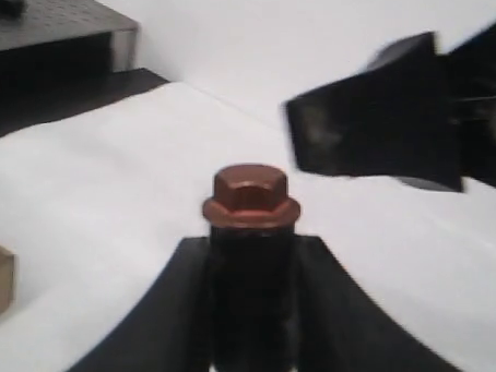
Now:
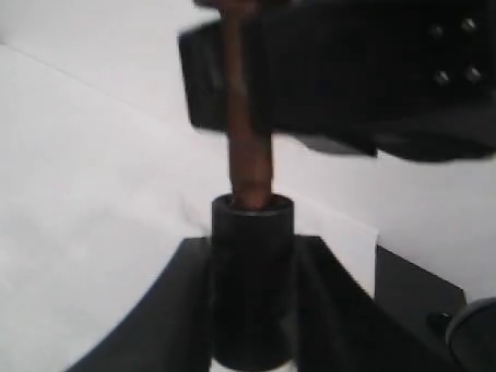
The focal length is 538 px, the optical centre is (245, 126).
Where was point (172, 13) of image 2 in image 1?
[333, 48]
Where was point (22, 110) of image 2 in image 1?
[196, 141]
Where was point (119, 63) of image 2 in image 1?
[281, 97]
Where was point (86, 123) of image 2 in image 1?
[251, 154]
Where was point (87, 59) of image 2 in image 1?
[252, 93]
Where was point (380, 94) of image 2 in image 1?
moved
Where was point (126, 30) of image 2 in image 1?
[288, 65]
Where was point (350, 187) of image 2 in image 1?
out of view
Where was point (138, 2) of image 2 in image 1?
[301, 39]
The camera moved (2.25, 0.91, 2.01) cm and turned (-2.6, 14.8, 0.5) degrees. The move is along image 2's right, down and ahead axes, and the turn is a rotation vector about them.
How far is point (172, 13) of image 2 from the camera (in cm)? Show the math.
Same point in image 1: (333, 48)
Lens distortion: small
Without the rotation = (333, 48) rotated by (2.6, -14.8, -0.5) degrees = (192, 23)
Parallax in x = 192 - 172 = 20 px
Pixels from centre = 192 - 245 = -53 px
Depth = (focal length * move right - pixels from centre * move ahead) / parallax = (538 * 2.25 - (-53) * 2.01) / 20 = (1210.5 - (-106.53)) / 20 = 1317.03 / 20 = 65.9 cm
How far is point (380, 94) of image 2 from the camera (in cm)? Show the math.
Same point in image 1: it moved, so can't triangulate
Depth by eye ≈ 12.0 cm
